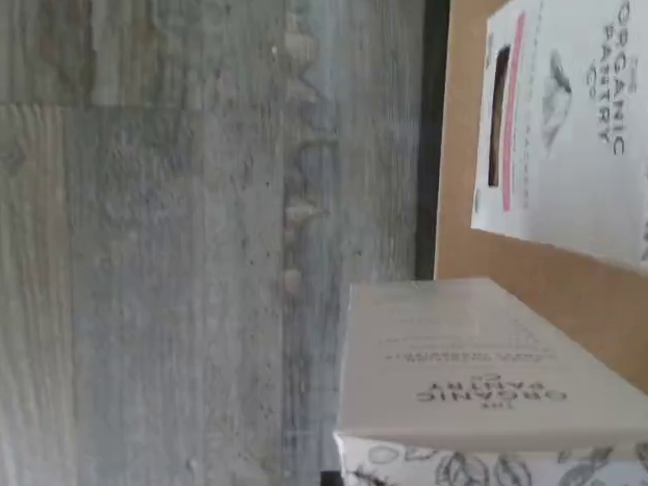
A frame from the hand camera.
Input: Would pixel (138,41) be farther from the viewpoint than pixel (522,41)? Write 1 for yes and 0 for no.
Output: 1
Input: Pixel (522,41) to pixel (292,369), how far (mm)?
Output: 266
Input: Pixel (282,40) from pixel (503,285), distance (mm)?
Output: 217
Input: Can you see whether pixel (282,40) or pixel (539,39) is farther from the camera?
Output: pixel (282,40)
Input: Check whether the distance from the camera to pixel (71,43) exceeds 210 millimeters. Write 1 for yes and 0 for no.
Output: 1
